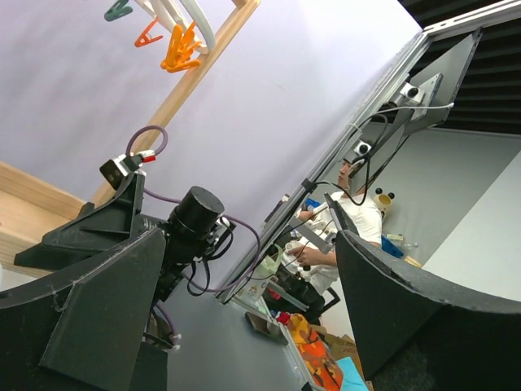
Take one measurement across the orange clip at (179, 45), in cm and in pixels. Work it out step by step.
Physical size ~ 7.3 cm
Edges: (176, 24), (183, 70)
Apparent size = sqrt((183 - 176)**2 + (70 - 24)**2) = 47 px
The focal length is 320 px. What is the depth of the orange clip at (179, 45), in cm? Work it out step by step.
Depth = focal length * physical size / apparent size = 320 * 7.3 / 47 = 49.7 cm
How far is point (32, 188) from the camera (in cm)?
62.9
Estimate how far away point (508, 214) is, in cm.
217.3
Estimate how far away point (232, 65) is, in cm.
77.4
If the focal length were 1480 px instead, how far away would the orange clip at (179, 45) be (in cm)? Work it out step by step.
Depth = focal length * physical size / apparent size = 1480 * 7.3 / 47 = 229.9 cm
